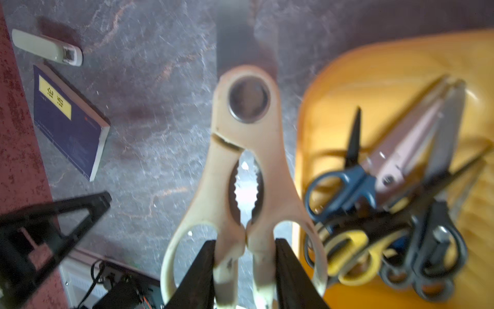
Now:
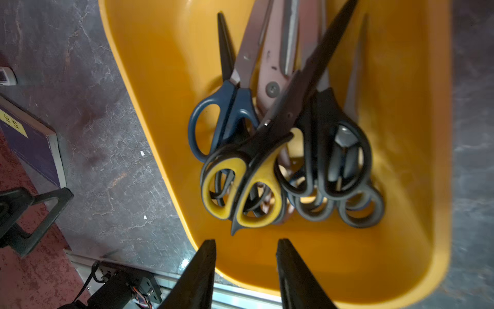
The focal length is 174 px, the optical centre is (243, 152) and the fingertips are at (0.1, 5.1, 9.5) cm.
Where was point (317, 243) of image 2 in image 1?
[391, 304]
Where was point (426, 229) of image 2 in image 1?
out of view
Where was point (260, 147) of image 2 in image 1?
[380, 228]
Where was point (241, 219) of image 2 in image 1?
[342, 277]
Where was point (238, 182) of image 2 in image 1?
[354, 250]
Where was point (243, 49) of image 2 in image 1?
[380, 148]
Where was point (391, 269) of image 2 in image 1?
out of view
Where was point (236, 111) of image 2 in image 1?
[360, 191]
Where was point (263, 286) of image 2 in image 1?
out of view
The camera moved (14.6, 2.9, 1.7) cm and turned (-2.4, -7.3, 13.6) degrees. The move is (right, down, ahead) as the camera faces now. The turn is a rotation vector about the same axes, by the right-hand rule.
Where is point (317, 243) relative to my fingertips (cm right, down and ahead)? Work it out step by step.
Match in image 1: (391, 304)
Lens distortion: small
Corrected for the turn = (391, 304) rotated by (2.4, 7.3, -13.6) degrees = (464, 267)
Shift in x = 464 - 317 = 147 px
Pixels from centre = 464 - 243 = 221 px
Depth = (focal length · move right - pixels from centre · move ahead) / shift = (174 · 14.6 - 221 · 1.7) / 147 = (2540.4 - 375.7) / 147 = 2164.7 / 147 = 14.7 cm
Right of the camera ≈ 6.3 cm
Down from the camera ≈ 7.2 cm
From the fingertips = (right, down, depth) - fingertips = (6.3, 7.2, 14.7) - (0.1, 5.1, 9.5) = (6.2, 2.1, 5.2) cm
Between the fingers? no
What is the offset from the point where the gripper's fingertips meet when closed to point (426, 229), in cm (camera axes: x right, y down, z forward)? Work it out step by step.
Match in image 1: out of view, so can't triangulate
Estimated depth ≈ 8.4 cm
Right of the camera ≈ 8.9 cm
Down from the camera ≈ 3.5 cm
From the fingertips = (right, down, depth) - fingertips = (8.9, 3.5, 8.4) - (0.1, 5.1, 9.5) = (8.8, -1.6, -1.1) cm
Between the fingers? no
